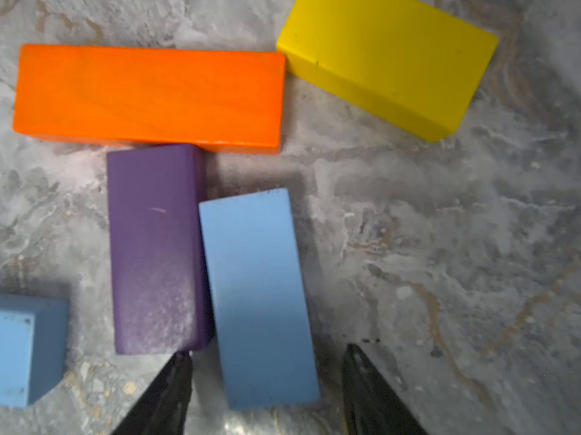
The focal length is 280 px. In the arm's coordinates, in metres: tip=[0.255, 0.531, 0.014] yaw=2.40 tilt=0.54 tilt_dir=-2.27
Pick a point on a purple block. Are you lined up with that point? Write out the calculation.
Purple block: pixel (156, 247)
Going straight down, the gripper lands at: (270, 363)
Offset right in the picture ≈ -0.035 m
Offset up in the picture ≈ 0.037 m
Picture right, in the arm's axes = (cos(yaw), sin(yaw)) = (cos(2.40), sin(2.40)) = (-0.737, 0.675)
Picture up, in the arm's axes = (-sin(yaw), cos(yaw)) = (-0.675, -0.737)
Move = offset right · picture right + offset up · picture up = -0.035 · (-0.737, 0.675) + 0.037 · (-0.675, -0.737) = (0.001, -0.051) m
New position = tip + move = (0.255, 0.531) + (0.001, -0.051) = (0.256, 0.480) m
Distance to move = √(0.001² + (-0.051)²) = 0.051 m
Lined up (within 0.02 m)? 0.051 ≥ 0.02, so no
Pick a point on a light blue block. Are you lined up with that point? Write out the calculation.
Light blue block: pixel (257, 296)
Going straight down, the gripper lands at: (270, 363)
Offset right in the picture ≈ -0.004 m
Offset up in the picture ≈ 0.024 m
Picture right, in the arm's axes = (cos(yaw), sin(yaw)) = (cos(2.40), sin(2.40)) = (-0.737, 0.675)
Picture up, in the arm's axes = (-sin(yaw), cos(yaw)) = (-0.675, -0.737)
Move = offset right · picture right + offset up · picture up = -0.004 · (-0.737, 0.675) + 0.024 · (-0.675, -0.737) = (-0.013, -0.020) m
New position = tip + move = (0.255, 0.531) + (-0.013, -0.020) = (0.242, 0.511) m
Distance to move = √((-0.013)² + (-0.020)²) = 0.024 m
Lined up (within 0.02 m)? 0.024 ≥ 0.02, so no
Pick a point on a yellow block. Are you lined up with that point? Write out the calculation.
Yellow block: pixel (385, 46)
Going straight down, the gripper lands at: (270, 363)
Offset right in the picture ≈ 0.035 m
Offset up in the picture ≈ 0.095 m
Picture right, in the arm's axes = (cos(yaw), sin(yaw)) = (cos(2.40), sin(2.40)) = (-0.737, 0.675)
Picture up, in the arm's axes = (-sin(yaw), cos(yaw)) = (-0.675, -0.737)
Move = offset right · picture right + offset up · picture up = 0.035 · (-0.737, 0.675) + 0.095 · (-0.675, -0.737) = (-0.090, -0.046) m
New position = tip + move = (0.255, 0.531) + (-0.090, -0.046) = (0.165, 0.485) m
Distance to move = √((-0.090)² + (-0.046)²) = 0.101 m
Lined up (within 0.02 m)? 0.101 ≥ 0.02, so no
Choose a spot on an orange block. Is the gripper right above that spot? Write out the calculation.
Orange block: pixel (148, 97)
Going straight down, the gripper lands at: (270, 363)
Offset right in the picture ≈ -0.040 m
Offset up in the picture ≈ 0.082 m
Picture right, in the arm's axes = (cos(yaw), sin(yaw)) = (cos(2.40), sin(2.40)) = (-0.737, 0.675)
Picture up, in the arm's axes = (-sin(yaw), cos(yaw)) = (-0.675, -0.737)
Move = offset right · picture right + offset up · picture up = -0.040 · (-0.737, 0.675) + 0.082 · (-0.675, -0.737) = (-0.026, -0.087) m
New position = tip + move = (0.255, 0.531) + (-0.026, -0.087) = (0.229, 0.444) m
Distance to move = √((-0.026)² + (-0.087)²) = 0.091 m
Lined up (within 0.02 m)? 0.091 ≥ 0.02, so no
